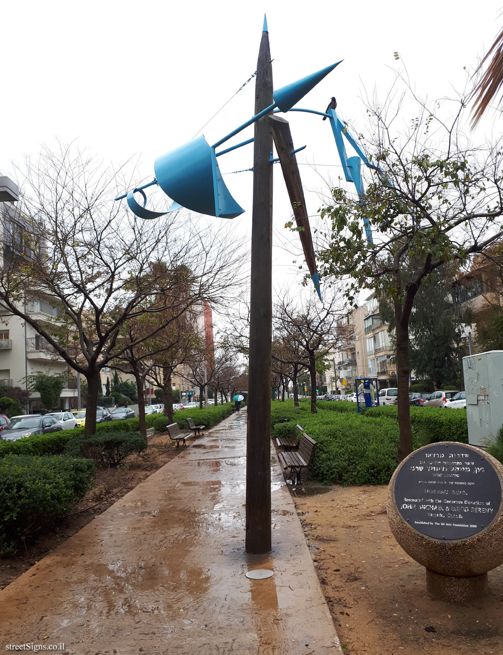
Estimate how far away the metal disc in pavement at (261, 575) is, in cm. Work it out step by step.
Opposite edges: (245, 574), (273, 574)
Physical size: about 27.7 cm
Size in the image = 273 - 245 = 28 px
Focal length: about 500 px
Distance from the camera = focal length * physical size / size in the image = 500 * 27.7 / 28 = 494.6 cm
